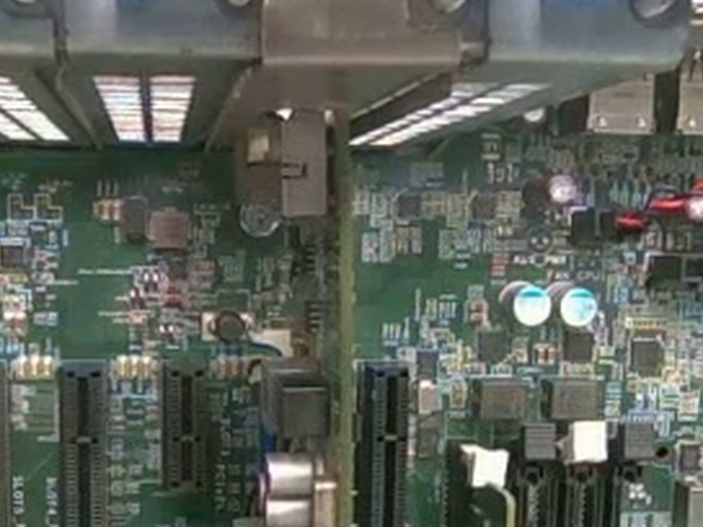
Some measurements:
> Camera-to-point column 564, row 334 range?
Roughly 22.2cm.
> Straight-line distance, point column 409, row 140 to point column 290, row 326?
Roughly 4.6cm.
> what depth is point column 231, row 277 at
Roughly 20.9cm.
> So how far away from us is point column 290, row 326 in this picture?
Roughly 21.0cm.
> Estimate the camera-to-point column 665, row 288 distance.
Roughly 22.2cm.
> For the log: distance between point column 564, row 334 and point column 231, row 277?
Roughly 7.2cm.
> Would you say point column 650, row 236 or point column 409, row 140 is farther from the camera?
Point column 650, row 236.
